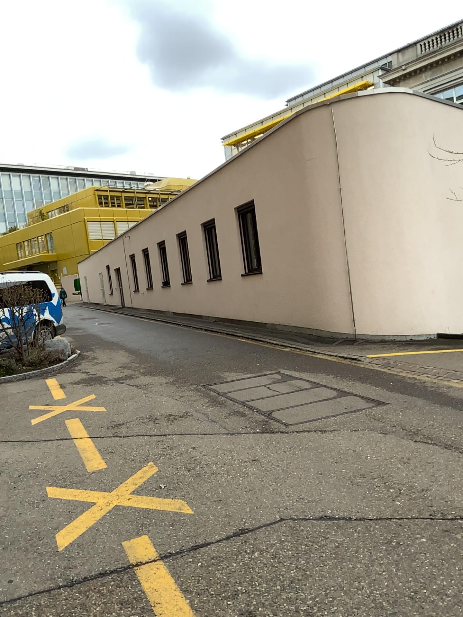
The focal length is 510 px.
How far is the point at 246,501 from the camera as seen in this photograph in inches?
126

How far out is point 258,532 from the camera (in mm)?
2795

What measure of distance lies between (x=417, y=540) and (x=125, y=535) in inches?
62.3

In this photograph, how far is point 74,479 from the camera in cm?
380

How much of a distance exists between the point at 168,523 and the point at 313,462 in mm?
1221

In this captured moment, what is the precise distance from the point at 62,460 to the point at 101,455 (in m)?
0.31

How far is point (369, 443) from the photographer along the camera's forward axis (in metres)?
4.02

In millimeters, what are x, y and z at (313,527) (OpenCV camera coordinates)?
(455, 1239, 2805)

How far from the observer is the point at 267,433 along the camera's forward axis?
4477 mm

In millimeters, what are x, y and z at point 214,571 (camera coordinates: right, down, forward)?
(-76, 1304, 2477)

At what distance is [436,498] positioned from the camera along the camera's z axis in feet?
9.96

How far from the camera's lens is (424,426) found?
4.29m

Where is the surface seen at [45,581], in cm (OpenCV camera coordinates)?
(-90, 137, 251)

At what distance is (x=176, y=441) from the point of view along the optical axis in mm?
4449

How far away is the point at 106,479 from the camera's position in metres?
3.76
